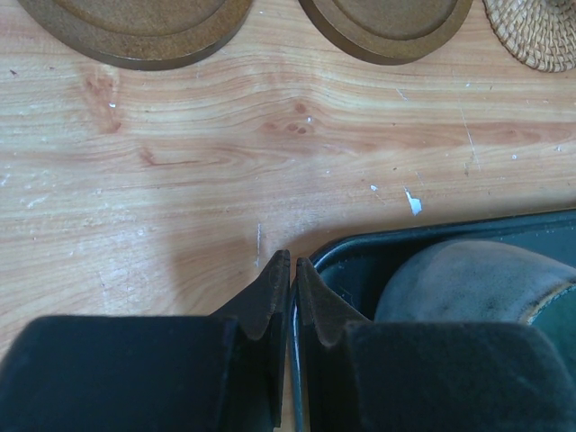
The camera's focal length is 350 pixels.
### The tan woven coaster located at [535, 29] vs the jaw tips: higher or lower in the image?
Higher

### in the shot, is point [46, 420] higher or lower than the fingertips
Lower

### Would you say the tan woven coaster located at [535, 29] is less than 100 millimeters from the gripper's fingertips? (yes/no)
No

